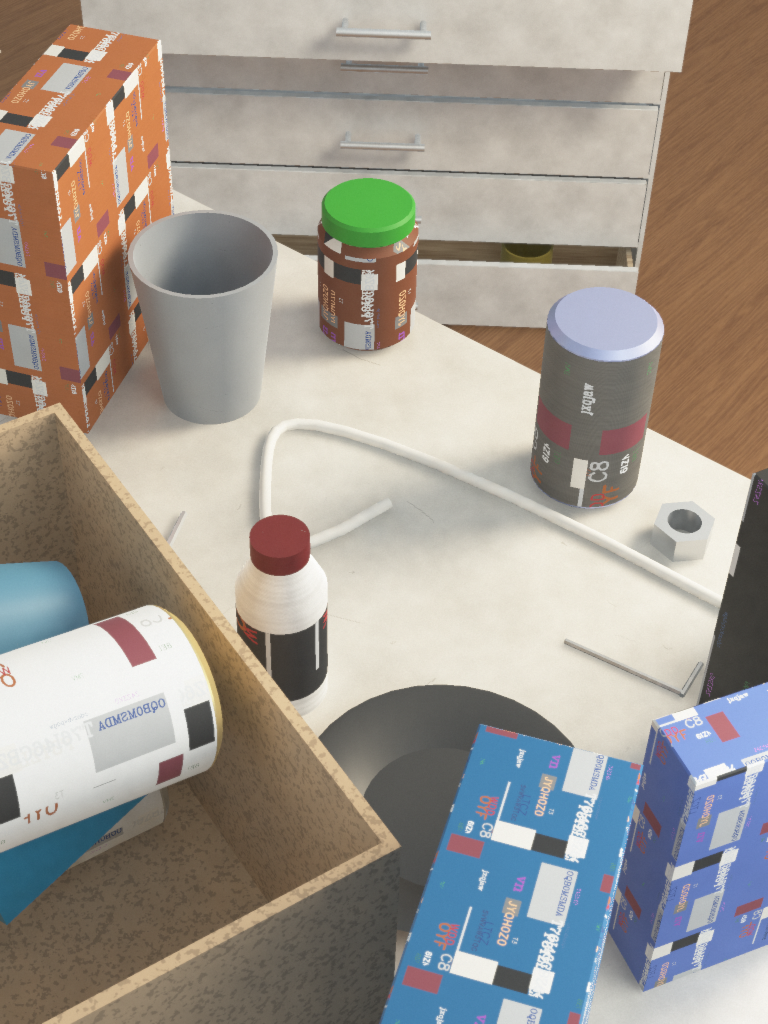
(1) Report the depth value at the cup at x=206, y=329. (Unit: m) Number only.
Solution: 0.989
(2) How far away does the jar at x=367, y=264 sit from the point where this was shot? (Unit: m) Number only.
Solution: 1.054
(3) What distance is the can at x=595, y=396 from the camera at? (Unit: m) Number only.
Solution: 0.941
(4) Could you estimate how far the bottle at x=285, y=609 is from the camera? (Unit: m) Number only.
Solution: 0.831
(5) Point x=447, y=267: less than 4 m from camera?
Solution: yes
